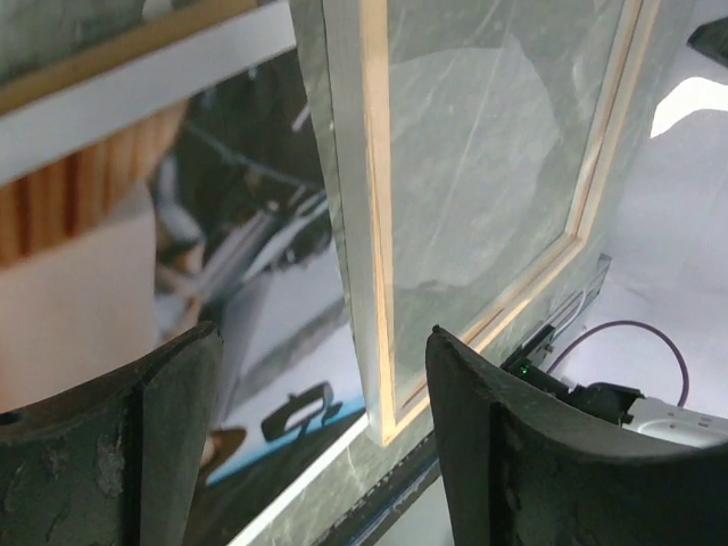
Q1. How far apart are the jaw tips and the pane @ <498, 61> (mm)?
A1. 233 mm

